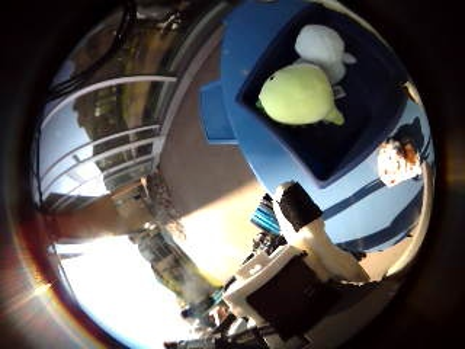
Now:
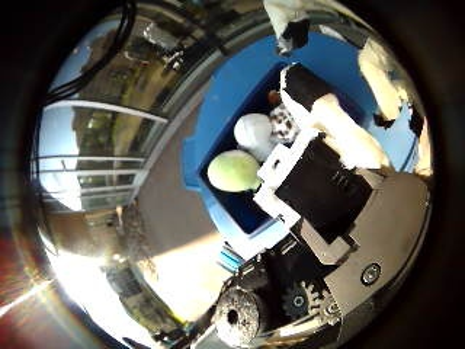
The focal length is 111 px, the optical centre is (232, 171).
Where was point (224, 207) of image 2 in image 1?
[289, 145]
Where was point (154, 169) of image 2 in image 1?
[171, 133]
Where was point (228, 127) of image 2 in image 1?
[284, 35]
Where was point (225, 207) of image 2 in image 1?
[291, 145]
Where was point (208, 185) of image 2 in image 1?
[259, 114]
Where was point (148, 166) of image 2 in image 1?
[165, 131]
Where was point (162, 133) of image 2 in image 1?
[172, 94]
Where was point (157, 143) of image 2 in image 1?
[170, 105]
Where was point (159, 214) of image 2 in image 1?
[183, 177]
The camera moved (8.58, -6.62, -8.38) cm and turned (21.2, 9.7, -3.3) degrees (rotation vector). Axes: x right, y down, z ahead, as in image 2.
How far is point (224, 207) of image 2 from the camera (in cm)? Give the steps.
Match in image 1: (289, 145)
Lens distortion: too large to triangulate
Depth ≈ 27.6 cm
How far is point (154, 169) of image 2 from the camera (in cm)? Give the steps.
Match in image 1: (171, 133)
Lens distortion: too large to triangulate
Depth ≈ 216.1 cm
